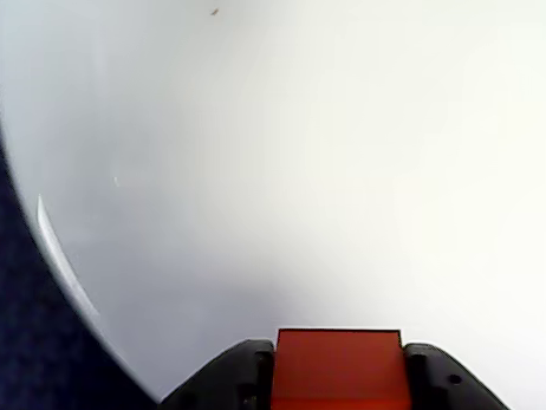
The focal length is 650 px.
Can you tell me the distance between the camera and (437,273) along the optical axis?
0.176m

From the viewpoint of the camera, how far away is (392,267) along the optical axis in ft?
0.583

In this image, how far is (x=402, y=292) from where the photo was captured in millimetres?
179

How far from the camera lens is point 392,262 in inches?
6.99

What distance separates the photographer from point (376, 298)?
180mm
